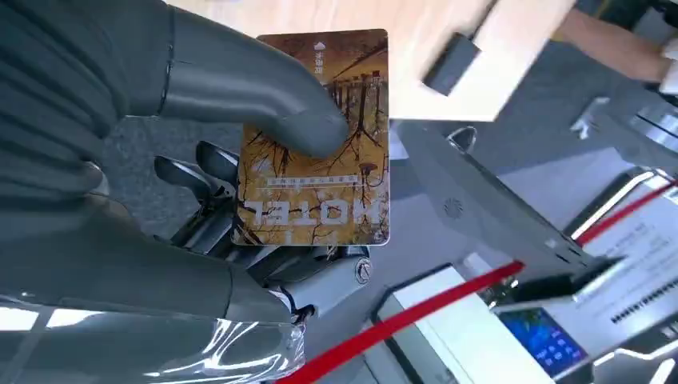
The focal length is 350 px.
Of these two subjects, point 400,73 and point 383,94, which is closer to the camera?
point 383,94

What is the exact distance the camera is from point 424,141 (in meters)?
1.761

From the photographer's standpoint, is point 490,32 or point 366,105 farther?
point 490,32

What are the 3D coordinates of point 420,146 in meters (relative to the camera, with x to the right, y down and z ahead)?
(0.410, -0.244, 1.757)

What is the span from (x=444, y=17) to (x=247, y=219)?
1.239ft

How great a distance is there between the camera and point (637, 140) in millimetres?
2898

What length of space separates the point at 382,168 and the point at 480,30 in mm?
412

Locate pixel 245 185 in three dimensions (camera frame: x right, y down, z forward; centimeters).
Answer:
(-3.3, -0.3, 12.0)

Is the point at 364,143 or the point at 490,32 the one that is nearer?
the point at 364,143

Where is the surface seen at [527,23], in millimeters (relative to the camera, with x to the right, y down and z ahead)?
(261, -238, 476)

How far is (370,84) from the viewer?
0.119 meters

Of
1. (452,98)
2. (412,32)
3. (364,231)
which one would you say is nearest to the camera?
(364,231)

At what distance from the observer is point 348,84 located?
11.9 centimetres

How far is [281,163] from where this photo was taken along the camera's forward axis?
11.9 cm

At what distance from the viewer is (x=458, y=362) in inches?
121.64

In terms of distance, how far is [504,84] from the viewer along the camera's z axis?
1.814 ft

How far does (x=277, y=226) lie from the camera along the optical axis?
0.116 m

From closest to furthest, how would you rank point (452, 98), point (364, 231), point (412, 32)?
point (364, 231)
point (412, 32)
point (452, 98)

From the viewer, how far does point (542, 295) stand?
3.787 ft

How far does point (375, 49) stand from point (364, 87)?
1.5 cm

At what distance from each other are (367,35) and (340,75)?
0.058 ft
